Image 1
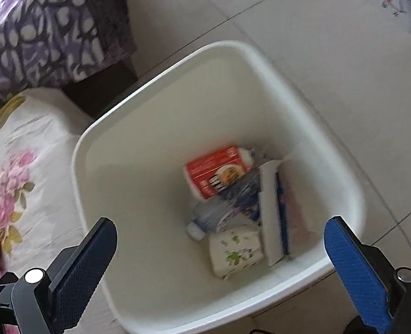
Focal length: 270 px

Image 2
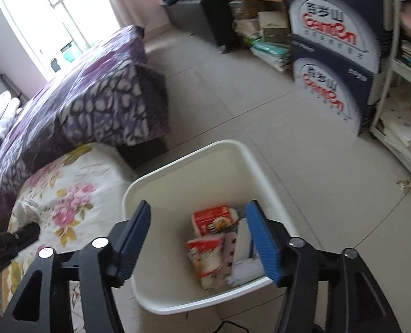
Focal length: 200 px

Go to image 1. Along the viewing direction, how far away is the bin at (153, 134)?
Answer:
Approximately 306 millimeters
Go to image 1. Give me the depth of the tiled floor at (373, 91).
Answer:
Approximately 422 millimeters
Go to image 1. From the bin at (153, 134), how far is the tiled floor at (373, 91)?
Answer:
Approximately 413 millimeters
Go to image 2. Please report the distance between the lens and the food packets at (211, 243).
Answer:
Approximately 415 millimeters
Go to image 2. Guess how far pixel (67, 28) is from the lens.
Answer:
Approximately 1511 millimeters
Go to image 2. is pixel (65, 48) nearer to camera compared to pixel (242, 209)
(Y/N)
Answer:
N
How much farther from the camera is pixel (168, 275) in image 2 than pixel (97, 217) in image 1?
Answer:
59 millimeters
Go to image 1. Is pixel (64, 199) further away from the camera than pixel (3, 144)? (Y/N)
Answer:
N
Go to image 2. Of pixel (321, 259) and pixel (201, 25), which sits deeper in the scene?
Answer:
Pixel (201, 25)
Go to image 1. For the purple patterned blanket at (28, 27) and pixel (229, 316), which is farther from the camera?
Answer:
The purple patterned blanket at (28, 27)
